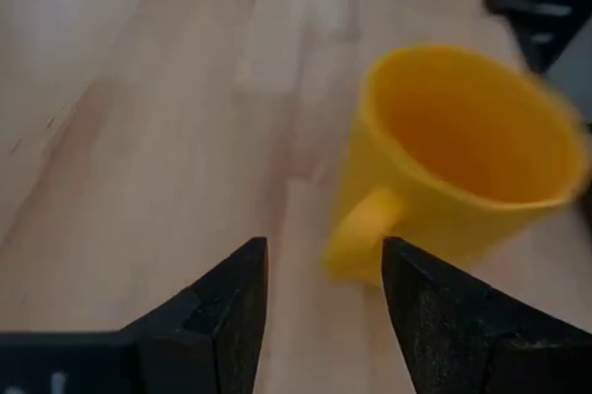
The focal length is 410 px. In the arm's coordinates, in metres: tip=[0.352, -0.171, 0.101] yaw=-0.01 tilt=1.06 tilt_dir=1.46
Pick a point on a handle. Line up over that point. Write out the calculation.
Handle: at (374, 215)
Where the gripper would land: (277, 367)
Offset right in the picture ≈ 0.021 m
Offset up in the picture ≈ 0.026 m
Picture right, in the arm's axes = (cos(yaw), sin(yaw)) = (cos(-0.01), sin(-0.01)) = (1.000, -0.010)
Picture up, in the arm's axes = (-sin(yaw), cos(yaw)) = (0.010, 1.000)
Move = offset right * picture right + offset up * picture up = 0.021 * (1.000, -0.010) + 0.026 * (0.010, 1.000) = (0.021, 0.026) m
Goal = tip + move = (0.352, -0.171) + (0.021, 0.026) = (0.373, -0.145) m
Distance to move = sqrt(0.021^2 + 0.026^2) = 0.033 m
Lined up already (within 0.02 m)? 0.033 >= 0.02, so no
